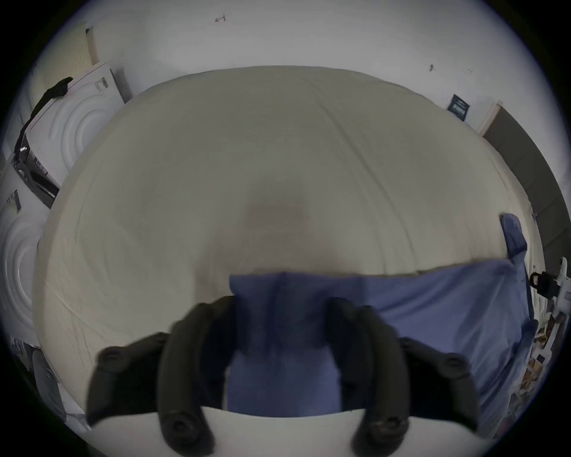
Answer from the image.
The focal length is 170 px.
Q: In this picture, how far from the camera is the spot at 378,235? No need to be exact. Tell me briefly.
A: About 5 in.
Q: Checking: how far is the spot at 172,130 from my camera right now? No need to be exact. Answer in a sentence.
A: I'd say 8 in.
Q: How long would a straight line from the spot at 378,235 to the spot at 172,130 be? No need to be exact. Answer in a sentence.
A: My estimate is 13 in.
